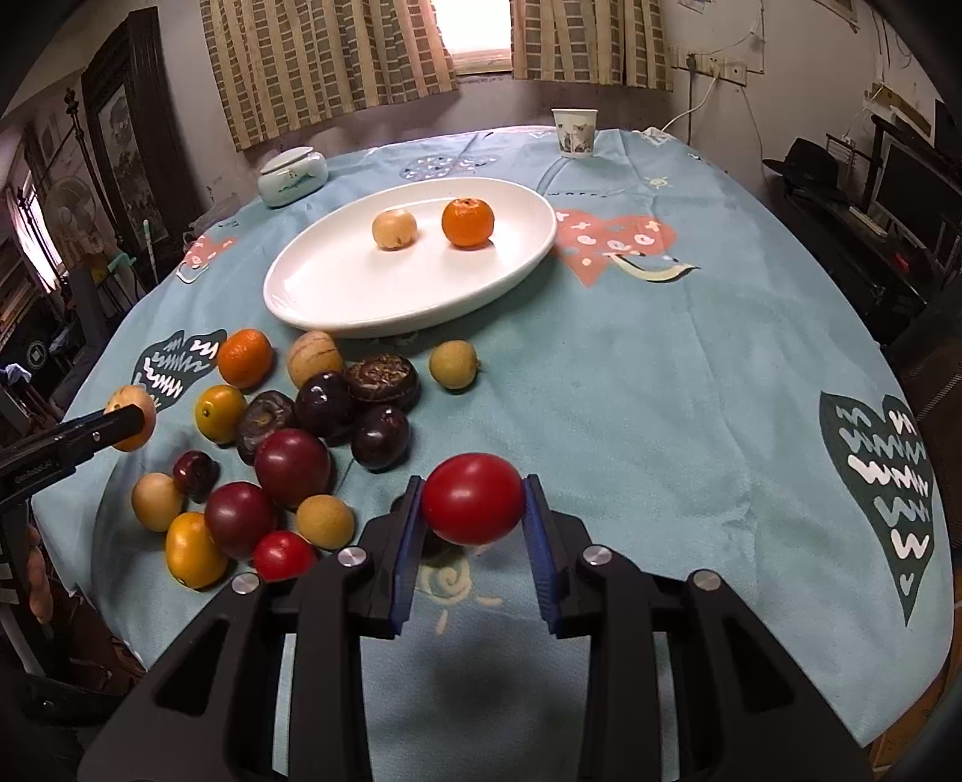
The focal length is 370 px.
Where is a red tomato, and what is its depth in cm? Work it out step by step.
Pixel: (472, 500)
Edges: (421, 499), (524, 499)
Size in pixels = 524 - 421 = 103 px
Physical size ≈ 3.1 cm
Distance from the camera = focal length * physical size / size in pixels = 370 * 3.1 / 103 = 11.1 cm
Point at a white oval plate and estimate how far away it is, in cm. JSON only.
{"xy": [313, 301], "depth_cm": 28.6}
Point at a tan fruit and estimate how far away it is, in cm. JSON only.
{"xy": [394, 229], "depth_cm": 30.8}
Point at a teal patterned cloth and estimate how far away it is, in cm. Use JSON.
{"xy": [662, 391], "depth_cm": 18.8}
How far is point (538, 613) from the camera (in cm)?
12.8
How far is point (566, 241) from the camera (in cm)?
30.1
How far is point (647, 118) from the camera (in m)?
0.85
